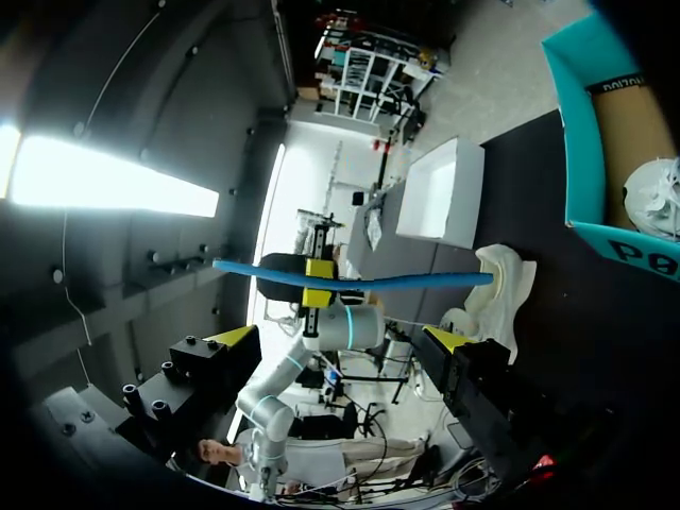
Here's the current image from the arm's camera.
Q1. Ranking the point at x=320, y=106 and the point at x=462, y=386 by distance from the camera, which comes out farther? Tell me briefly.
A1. The point at x=320, y=106 is further away.

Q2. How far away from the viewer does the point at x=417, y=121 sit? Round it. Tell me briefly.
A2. 3.1 m or so.

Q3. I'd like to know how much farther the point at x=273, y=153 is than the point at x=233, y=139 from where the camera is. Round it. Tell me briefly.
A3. The gap is 0.8 m.

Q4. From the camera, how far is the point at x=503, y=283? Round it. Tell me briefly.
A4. Depth: 0.3 m.

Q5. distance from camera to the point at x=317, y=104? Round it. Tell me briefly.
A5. 4.6 m or so.

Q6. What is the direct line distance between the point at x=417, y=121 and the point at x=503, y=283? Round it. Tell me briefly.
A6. roughly 3.6 m

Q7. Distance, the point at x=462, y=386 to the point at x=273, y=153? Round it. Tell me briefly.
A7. I get 5.3 m.

